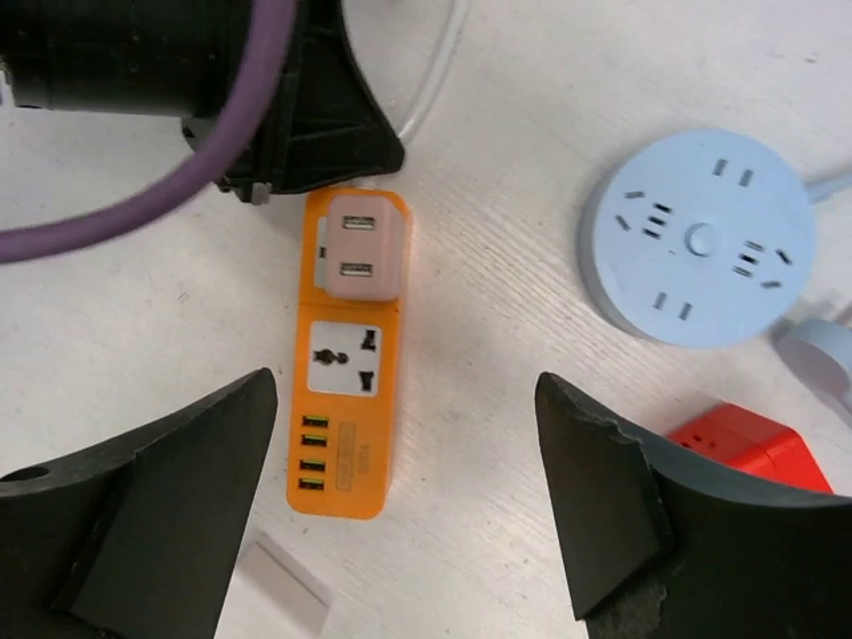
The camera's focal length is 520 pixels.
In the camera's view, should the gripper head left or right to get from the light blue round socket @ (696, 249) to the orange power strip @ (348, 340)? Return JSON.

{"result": "left"}

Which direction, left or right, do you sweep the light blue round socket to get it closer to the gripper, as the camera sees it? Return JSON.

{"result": "left"}

